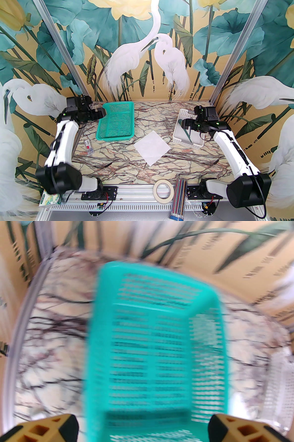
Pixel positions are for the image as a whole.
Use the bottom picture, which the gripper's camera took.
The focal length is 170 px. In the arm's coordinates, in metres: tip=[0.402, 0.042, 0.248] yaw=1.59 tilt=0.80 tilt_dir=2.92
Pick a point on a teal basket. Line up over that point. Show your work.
Teal basket: at (153, 354)
Going straight down, the gripper lands at: (107, 399)
Gap right in the picture ~ 0.099 m
Gap up in the picture ~ 0.098 m
Picture right, in the arm's axes = (cos(yaw), sin(yaw)) = (cos(1.59), sin(1.59)) = (-0.019, 1.000)
Picture up, in the arm's axes = (-sin(yaw), cos(yaw)) = (-1.000, -0.019)
Move = gap right * picture right + gap up * picture up = 0.099 * (-0.019, 1.000) + 0.098 * (-1.000, -0.019) = (-0.100, 0.097) m
Target = tip + move = (0.402, 0.042) + (-0.100, 0.097) = (0.302, 0.139) m
Length of the move = sqrt((-0.100)**2 + 0.097**2) = 0.139 m
Lined up already (within 0.02 m)? 0.139 >= 0.02, so no
